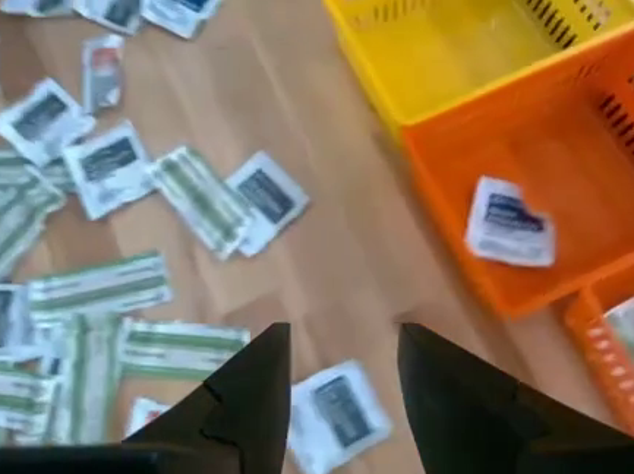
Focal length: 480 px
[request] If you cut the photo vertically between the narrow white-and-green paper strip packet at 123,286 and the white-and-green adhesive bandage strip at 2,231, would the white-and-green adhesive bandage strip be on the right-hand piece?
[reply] no
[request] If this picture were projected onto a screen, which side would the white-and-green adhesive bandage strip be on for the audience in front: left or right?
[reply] left
